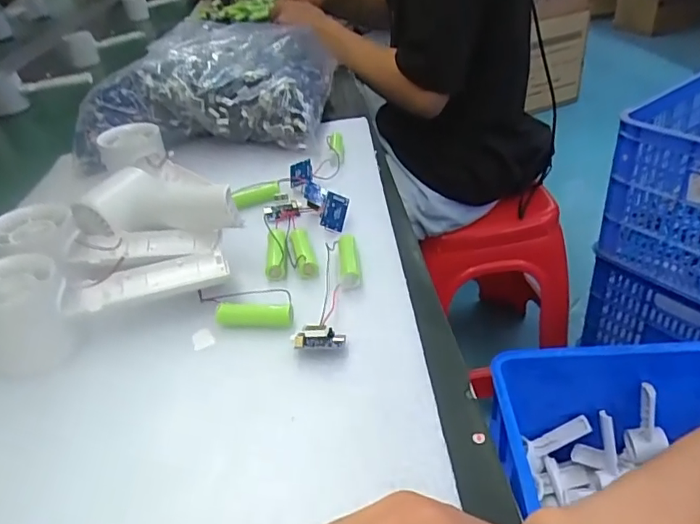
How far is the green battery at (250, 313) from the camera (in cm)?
35.3
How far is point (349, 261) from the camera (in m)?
0.388
